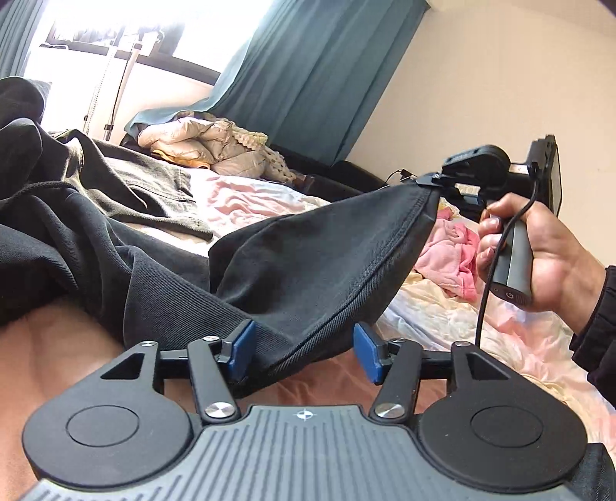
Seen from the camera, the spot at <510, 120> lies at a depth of 1187 mm.
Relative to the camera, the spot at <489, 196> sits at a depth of 251 mm.
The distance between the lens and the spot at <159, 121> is 1187 mm.
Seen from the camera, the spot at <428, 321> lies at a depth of 554 mm.
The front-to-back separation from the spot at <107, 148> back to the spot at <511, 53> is 698 mm.
